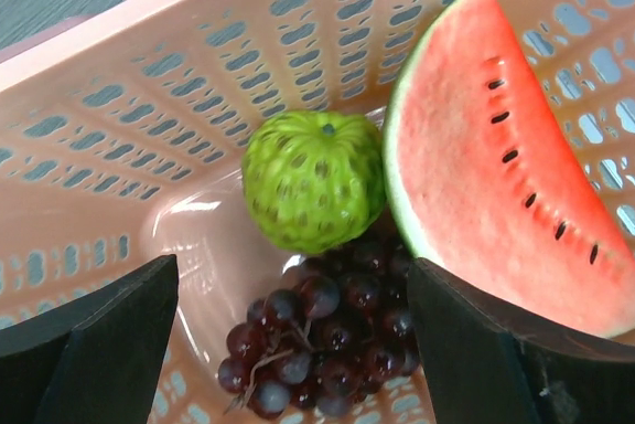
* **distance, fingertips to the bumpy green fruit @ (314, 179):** 49 mm
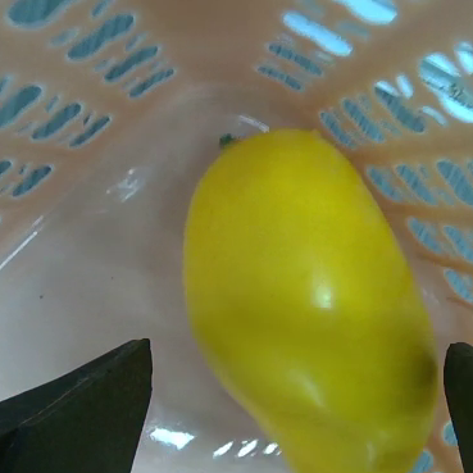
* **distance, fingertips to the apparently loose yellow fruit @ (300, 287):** 34 mm
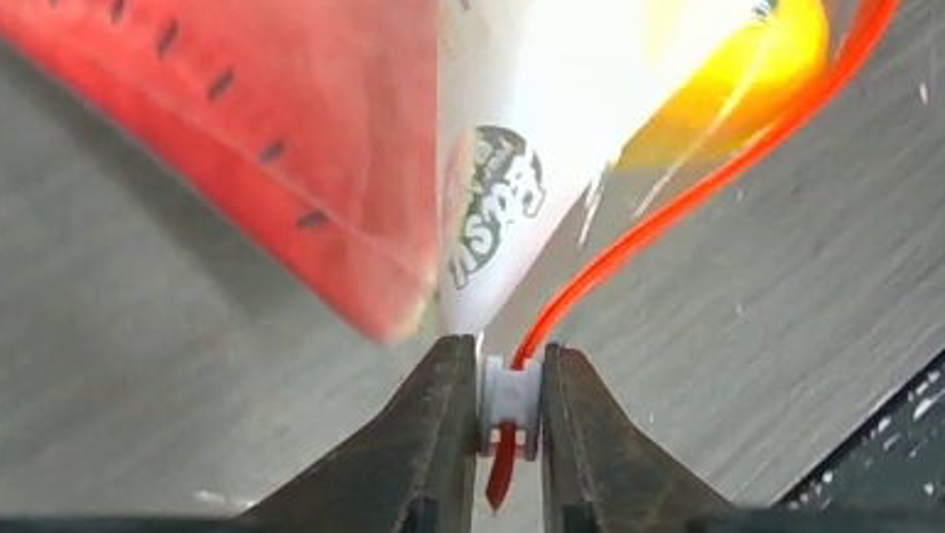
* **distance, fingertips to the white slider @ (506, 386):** 11 mm
